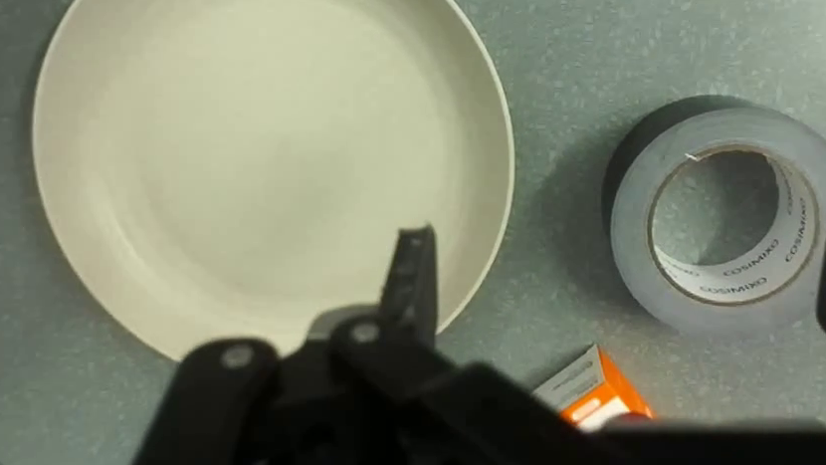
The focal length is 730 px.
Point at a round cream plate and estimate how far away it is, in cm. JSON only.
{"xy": [273, 114], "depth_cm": 40.4}
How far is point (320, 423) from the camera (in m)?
0.113
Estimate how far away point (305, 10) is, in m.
0.391
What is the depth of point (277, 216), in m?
0.416
